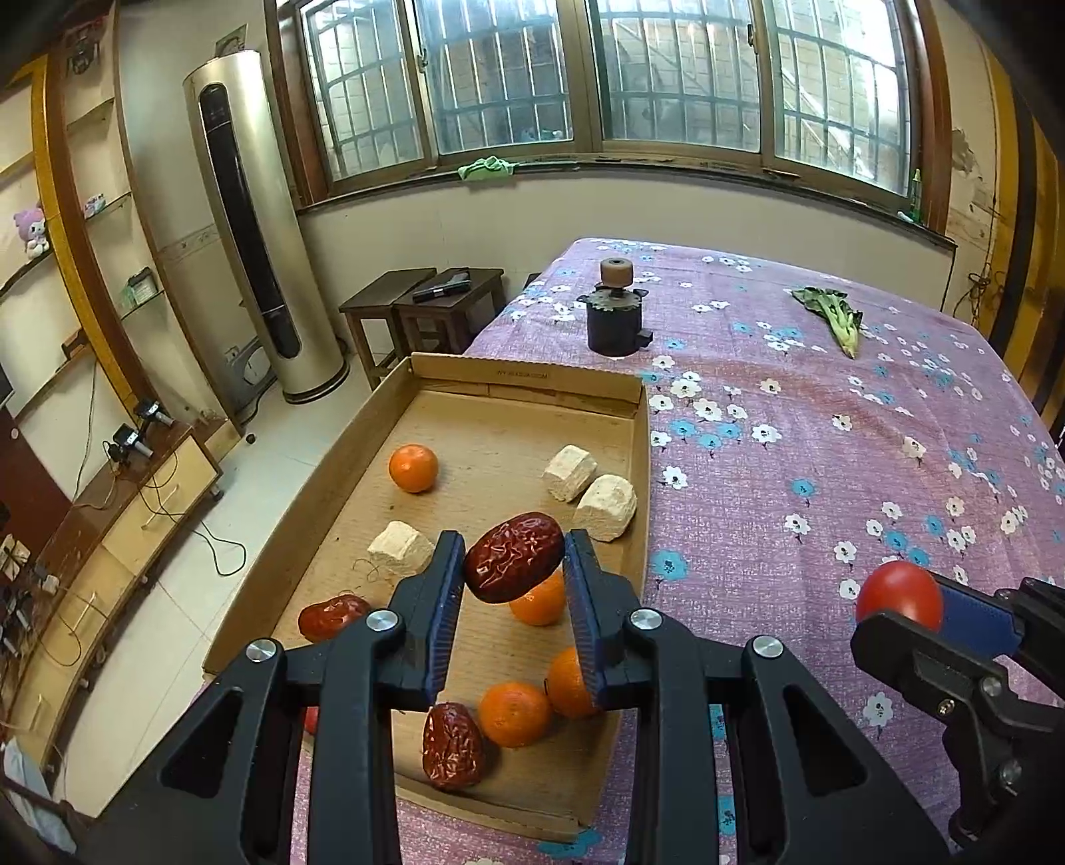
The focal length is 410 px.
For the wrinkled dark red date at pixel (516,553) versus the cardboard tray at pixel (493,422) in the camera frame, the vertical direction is down.
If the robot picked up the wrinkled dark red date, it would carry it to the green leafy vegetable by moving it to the right in the frame.
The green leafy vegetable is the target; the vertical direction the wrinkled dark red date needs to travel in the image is up.
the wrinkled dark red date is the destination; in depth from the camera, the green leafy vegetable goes closer
